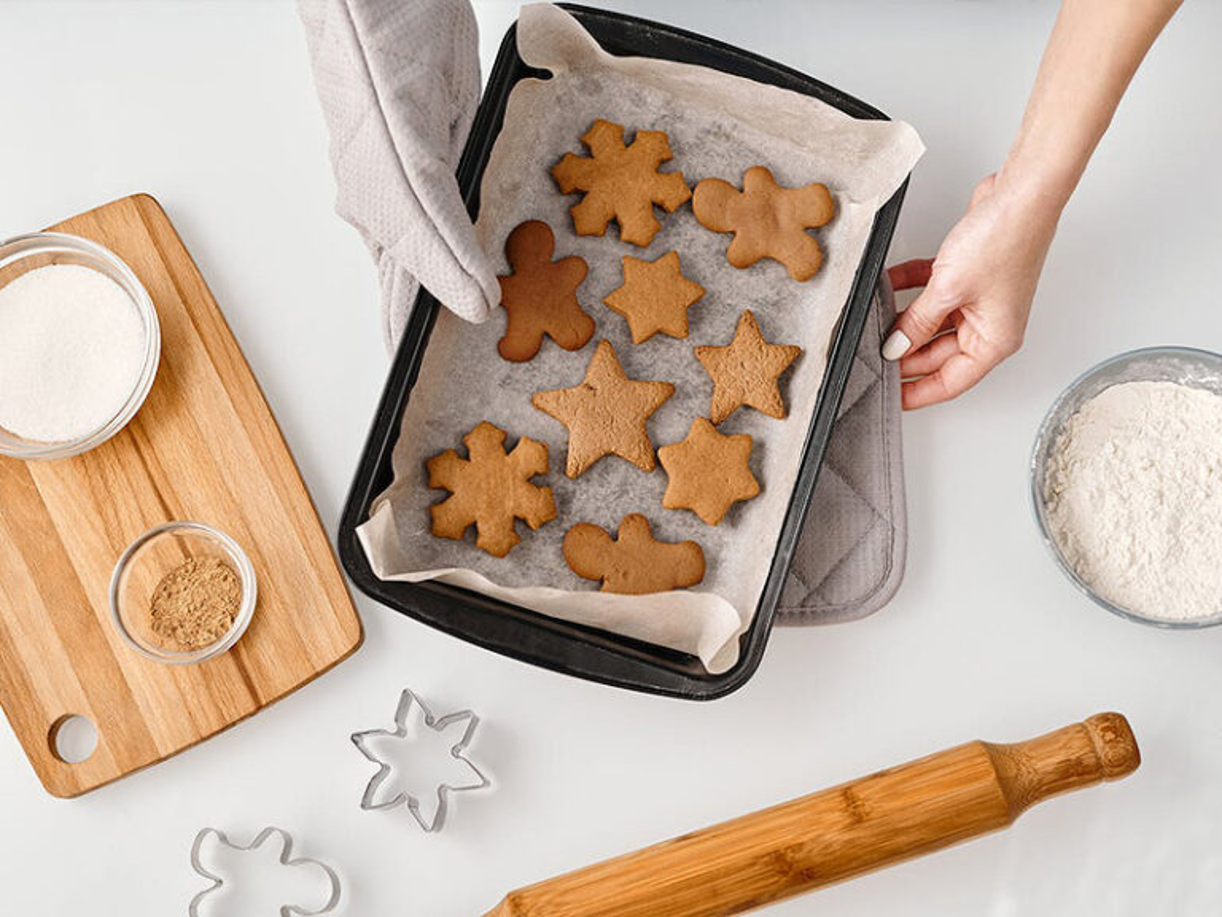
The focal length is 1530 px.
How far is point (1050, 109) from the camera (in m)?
0.861
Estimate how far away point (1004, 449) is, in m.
0.955
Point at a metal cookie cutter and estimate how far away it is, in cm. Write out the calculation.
Pixel: (284, 862)
Edges: (191, 855), (339, 885)
Span in pixels = sqrt((339 - 191)^2 + (885 - 855)^2) = 151 px
Physical span ≈ 9.0 cm
Depth = focal length * physical span / span in pixels = 1530 * 9.0 / 151 = 91.2 cm
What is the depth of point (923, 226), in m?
0.962
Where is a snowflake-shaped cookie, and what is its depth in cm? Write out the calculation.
Pixel: (621, 182)
Edges: (557, 163), (684, 202)
Span in pixels = sqrt((684 - 557)^2 + (202 - 163)^2) = 133 px
Physical span ≈ 8.2 cm
Depth = focal length * physical span / span in pixels = 1530 * 8.2 / 133 = 94.3 cm
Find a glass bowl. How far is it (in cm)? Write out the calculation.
Pixel: (155, 570)
Edges: (115, 624), (237, 546)
Span in pixels = sqrt((237 - 115)^2 + (624 - 546)^2) = 145 px
Physical span ≈ 8.6 cm
Depth = focal length * physical span / span in pixels = 1530 * 8.6 / 145 = 90.7 cm
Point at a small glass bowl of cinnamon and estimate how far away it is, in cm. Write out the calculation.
Pixel: (182, 593)
Edges: (115, 621), (250, 565)
Span in pixels = sqrt((250 - 115)^2 + (621 - 565)^2) = 146 px
Physical span ≈ 8.7 cm
Depth = focal length * physical span / span in pixels = 1530 * 8.7 / 146 = 91.2 cm
